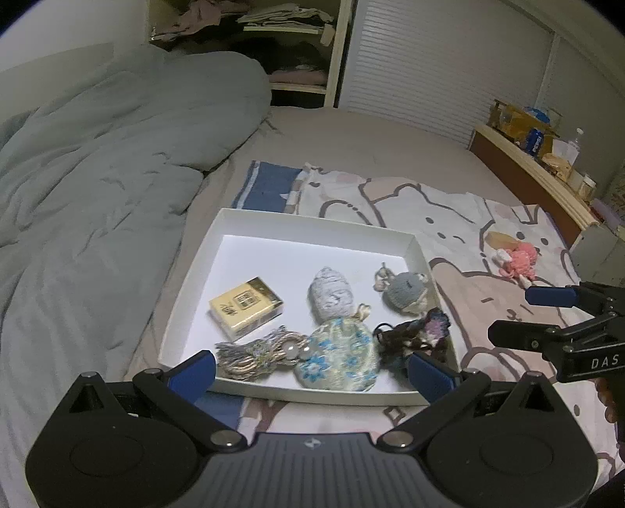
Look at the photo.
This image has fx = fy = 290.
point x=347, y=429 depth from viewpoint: 27.1 centimeters
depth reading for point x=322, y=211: 53.7 centimeters
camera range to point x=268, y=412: 27.0 centimeters
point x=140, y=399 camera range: 8.1 centimeters
